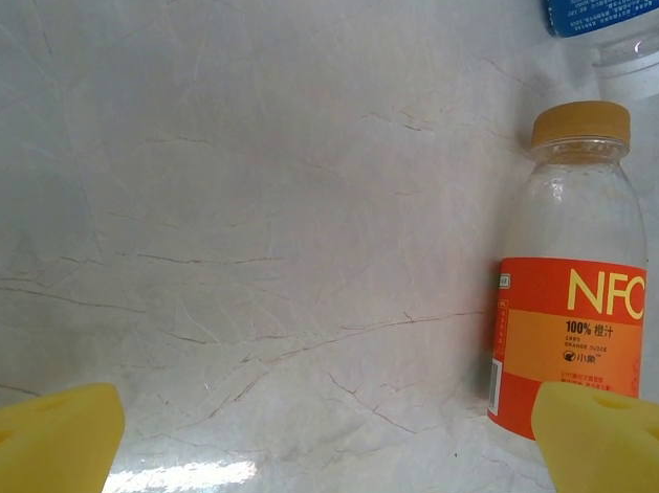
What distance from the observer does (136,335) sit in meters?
0.109

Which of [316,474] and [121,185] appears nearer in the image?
[121,185]

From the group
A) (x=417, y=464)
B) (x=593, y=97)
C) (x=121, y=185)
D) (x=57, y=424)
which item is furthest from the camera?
(x=593, y=97)

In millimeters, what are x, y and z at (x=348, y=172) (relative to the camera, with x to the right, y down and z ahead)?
(7, -27, 148)

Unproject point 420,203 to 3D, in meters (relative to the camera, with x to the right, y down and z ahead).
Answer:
(0.038, -0.018, 0.172)

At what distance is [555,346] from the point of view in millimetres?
167

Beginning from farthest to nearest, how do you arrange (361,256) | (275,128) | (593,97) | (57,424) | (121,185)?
(593,97) > (361,256) > (275,128) > (121,185) > (57,424)

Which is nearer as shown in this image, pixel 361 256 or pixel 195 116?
pixel 195 116

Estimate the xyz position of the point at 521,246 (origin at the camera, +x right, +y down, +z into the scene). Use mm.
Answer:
(88, 0, 190)

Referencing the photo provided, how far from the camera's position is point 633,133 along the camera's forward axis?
0.304 metres

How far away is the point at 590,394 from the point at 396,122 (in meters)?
0.114

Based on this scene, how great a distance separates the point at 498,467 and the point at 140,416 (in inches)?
7.63

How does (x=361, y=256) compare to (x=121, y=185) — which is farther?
(x=361, y=256)

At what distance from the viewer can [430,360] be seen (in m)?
0.182

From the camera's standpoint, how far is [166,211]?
0.112 metres

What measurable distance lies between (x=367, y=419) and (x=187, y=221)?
4.09 inches

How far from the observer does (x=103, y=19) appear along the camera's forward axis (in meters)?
0.100

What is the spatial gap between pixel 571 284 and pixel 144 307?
160 mm

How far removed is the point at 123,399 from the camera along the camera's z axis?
10.8cm

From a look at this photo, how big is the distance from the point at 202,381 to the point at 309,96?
0.317ft

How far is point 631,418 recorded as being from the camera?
0.236 feet

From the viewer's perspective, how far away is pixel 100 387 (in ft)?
0.280
